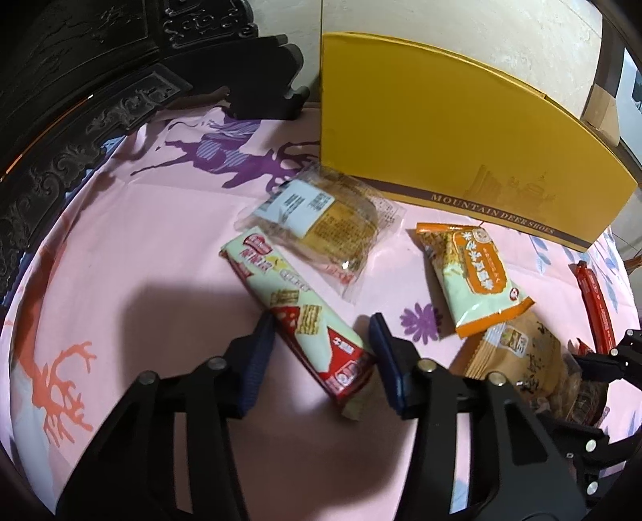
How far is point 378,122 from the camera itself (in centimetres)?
13.6

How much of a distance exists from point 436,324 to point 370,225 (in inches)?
2.83

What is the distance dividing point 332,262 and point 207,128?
26.0cm

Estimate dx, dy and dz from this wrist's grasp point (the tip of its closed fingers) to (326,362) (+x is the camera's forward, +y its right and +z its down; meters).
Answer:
(-0.028, 0.003, 0.013)

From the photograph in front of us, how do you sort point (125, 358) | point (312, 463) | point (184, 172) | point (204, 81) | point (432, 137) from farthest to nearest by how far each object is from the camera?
point (204, 81) → point (184, 172) → point (432, 137) → point (125, 358) → point (312, 463)

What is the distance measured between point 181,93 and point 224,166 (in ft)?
0.500

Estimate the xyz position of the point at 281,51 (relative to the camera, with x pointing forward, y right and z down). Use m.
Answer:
(0.205, -0.044, -0.230)

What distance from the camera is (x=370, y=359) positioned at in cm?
10.4

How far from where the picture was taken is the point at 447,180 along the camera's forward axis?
0.514ft

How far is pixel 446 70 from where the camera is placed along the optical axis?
0.096m

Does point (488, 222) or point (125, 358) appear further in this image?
point (488, 222)

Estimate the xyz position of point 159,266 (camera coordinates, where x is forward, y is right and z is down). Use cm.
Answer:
(14.5, -11.1, 0.8)

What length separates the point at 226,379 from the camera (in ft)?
0.234

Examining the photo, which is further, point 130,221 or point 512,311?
point 130,221

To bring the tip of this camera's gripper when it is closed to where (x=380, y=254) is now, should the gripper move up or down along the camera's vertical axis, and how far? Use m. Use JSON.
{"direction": "up", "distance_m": 0.035}

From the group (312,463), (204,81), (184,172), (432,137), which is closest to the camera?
(312,463)

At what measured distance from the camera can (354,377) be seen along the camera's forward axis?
0.326ft

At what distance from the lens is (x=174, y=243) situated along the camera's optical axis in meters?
0.157

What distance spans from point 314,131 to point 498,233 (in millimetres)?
219

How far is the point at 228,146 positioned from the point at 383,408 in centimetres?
25.7

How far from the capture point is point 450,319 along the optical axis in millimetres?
129

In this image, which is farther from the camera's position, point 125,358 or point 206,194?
point 206,194

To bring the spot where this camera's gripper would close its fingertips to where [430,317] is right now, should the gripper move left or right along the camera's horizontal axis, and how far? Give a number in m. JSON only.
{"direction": "right", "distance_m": 0.064}

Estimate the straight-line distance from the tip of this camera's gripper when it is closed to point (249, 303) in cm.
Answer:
4.0

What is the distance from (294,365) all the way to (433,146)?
0.156 meters

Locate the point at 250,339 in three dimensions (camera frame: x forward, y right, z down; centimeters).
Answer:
(9.3, -2.8, 3.4)

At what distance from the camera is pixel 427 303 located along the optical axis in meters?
0.135
